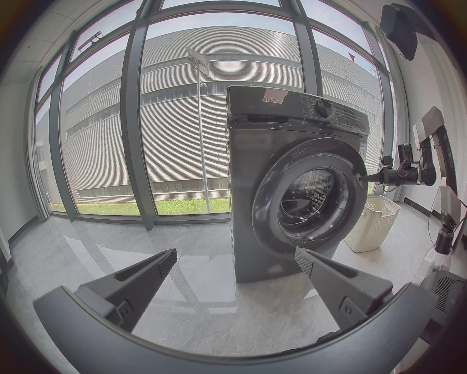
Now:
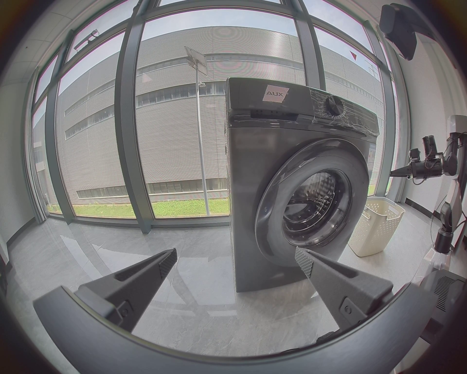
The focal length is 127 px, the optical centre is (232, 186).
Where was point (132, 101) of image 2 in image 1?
[137, 100]
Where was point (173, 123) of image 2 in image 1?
[175, 123]
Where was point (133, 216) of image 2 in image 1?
[137, 213]
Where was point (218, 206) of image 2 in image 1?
[218, 205]
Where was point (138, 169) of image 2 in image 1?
[141, 168]
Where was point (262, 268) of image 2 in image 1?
[260, 259]
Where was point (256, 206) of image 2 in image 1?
[253, 200]
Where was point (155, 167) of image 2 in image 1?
[157, 166]
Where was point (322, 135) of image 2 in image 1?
[314, 135]
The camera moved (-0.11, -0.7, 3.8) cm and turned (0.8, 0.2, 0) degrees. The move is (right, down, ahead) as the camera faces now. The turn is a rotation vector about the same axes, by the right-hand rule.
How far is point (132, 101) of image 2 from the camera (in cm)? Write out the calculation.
Same point in image 1: (137, 100)
Lens distortion: too large to triangulate
Depth by eye ≈ 68.7 cm
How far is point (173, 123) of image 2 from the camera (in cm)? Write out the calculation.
Same point in image 1: (175, 123)
Lens distortion: too large to triangulate
Depth by eye ≈ 82.5 cm
